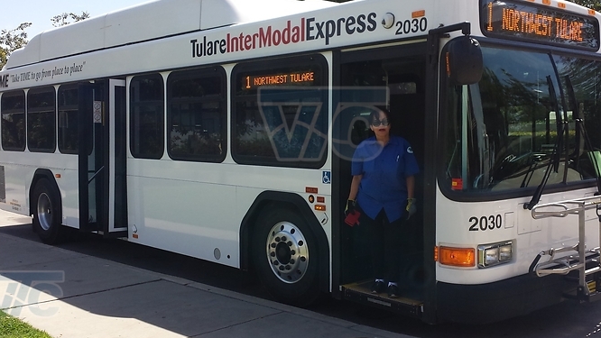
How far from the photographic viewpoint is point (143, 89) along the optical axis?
838cm

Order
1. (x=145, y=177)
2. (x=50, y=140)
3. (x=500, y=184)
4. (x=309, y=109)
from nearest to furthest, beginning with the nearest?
(x=500, y=184) < (x=309, y=109) < (x=145, y=177) < (x=50, y=140)

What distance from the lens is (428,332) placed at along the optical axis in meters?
5.88

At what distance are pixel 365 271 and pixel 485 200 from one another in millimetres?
1594

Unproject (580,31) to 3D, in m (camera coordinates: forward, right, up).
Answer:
(6.00, 2.53, 1.25)

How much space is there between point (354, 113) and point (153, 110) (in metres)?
3.22

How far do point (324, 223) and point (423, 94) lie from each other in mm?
1497

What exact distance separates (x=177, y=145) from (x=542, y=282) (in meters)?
4.39

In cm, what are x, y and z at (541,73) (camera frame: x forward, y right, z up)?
(551, 200, 79)

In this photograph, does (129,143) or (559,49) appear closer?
(559,49)

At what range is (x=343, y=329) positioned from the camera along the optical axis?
5811 mm

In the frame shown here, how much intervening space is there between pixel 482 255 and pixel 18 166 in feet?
28.6

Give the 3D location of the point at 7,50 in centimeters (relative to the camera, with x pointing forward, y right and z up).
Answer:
(2798, -1214, 490)

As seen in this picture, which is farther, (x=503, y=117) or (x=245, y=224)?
(x=245, y=224)

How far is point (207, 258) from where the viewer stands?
24.7ft

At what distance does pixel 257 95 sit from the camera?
22.1 feet

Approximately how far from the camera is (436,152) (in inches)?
198

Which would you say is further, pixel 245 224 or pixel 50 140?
pixel 50 140

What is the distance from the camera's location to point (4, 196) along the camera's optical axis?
38.4ft

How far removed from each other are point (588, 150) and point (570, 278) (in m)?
1.17

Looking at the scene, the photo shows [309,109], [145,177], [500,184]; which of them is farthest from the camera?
[145,177]

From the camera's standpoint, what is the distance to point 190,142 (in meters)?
7.67

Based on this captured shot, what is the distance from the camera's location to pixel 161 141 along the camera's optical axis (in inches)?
319
